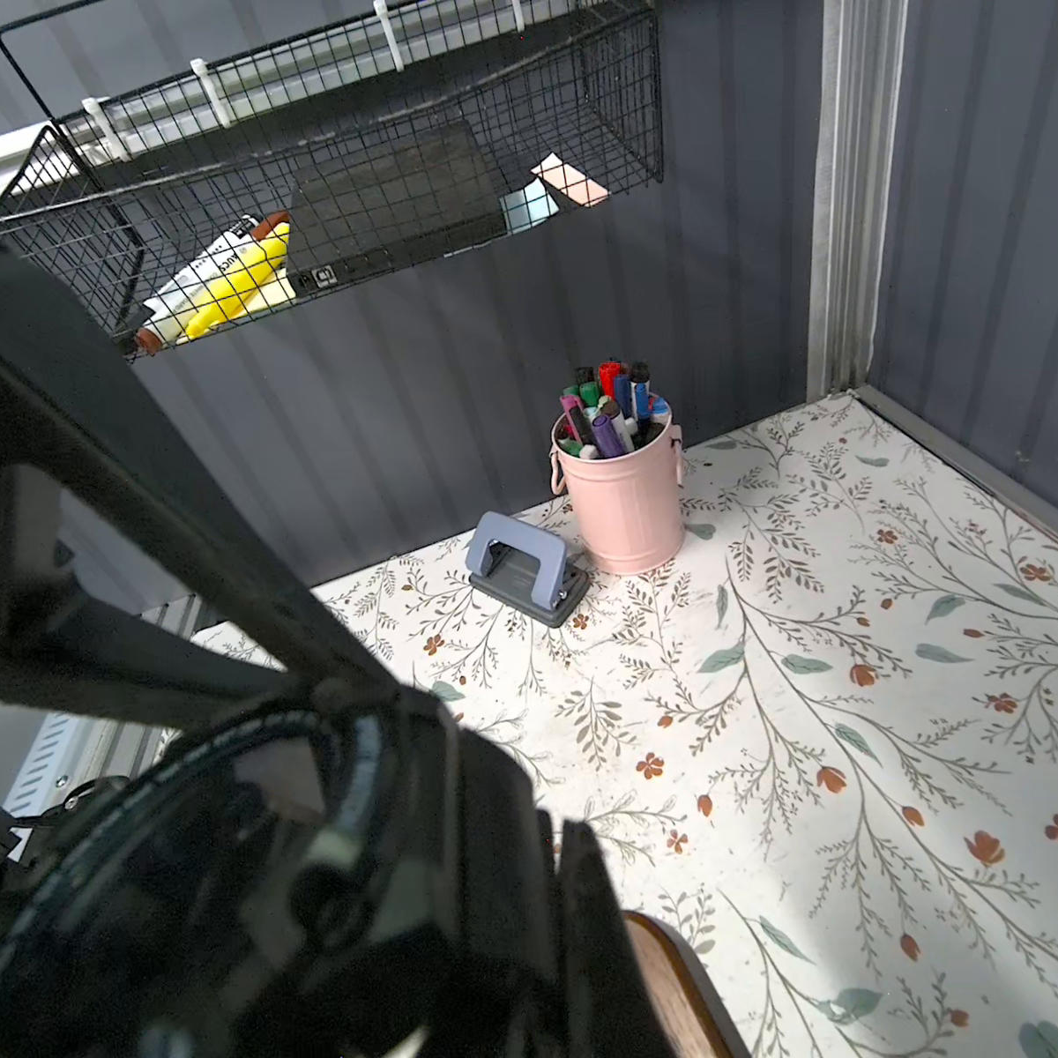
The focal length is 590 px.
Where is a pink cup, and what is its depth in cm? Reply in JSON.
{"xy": [627, 509], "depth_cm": 46.3}
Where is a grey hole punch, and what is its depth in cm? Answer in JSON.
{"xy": [516, 556], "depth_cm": 53.3}
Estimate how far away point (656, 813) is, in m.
0.359
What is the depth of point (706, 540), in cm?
51.0
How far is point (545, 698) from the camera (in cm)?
43.4
